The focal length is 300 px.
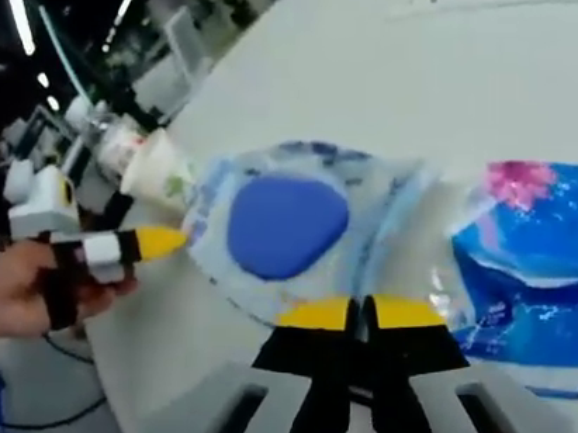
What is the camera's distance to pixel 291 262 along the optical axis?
177 mm

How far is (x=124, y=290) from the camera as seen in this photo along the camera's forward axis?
0.795 feet

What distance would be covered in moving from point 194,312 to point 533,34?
350 millimetres

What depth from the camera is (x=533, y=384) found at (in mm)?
76

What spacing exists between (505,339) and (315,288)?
10.2 centimetres

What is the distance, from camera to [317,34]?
1.155ft

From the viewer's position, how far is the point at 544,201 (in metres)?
0.096

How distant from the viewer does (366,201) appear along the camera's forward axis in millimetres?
161

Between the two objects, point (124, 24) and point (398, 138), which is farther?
point (124, 24)

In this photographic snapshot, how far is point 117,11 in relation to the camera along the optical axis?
3368 mm

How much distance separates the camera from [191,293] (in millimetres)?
247

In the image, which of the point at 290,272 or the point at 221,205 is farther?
the point at 221,205

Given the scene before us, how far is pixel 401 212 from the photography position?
13.9cm

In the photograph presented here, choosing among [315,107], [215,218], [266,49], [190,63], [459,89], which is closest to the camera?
[459,89]

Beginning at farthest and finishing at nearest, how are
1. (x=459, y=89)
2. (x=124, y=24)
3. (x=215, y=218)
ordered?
(x=124, y=24) → (x=215, y=218) → (x=459, y=89)

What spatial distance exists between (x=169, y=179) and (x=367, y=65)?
0.211 m

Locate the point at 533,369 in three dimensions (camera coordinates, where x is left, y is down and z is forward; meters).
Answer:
(-0.091, 0.069, 0.079)

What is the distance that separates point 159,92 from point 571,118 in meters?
1.856

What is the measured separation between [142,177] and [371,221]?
0.200m

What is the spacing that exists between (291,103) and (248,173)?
10.5 cm

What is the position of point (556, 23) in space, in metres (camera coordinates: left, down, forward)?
(-0.201, -0.143, 0.121)

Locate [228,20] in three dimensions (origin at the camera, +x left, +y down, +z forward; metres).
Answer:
(1.032, -2.772, 3.633)

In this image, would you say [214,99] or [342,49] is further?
[214,99]
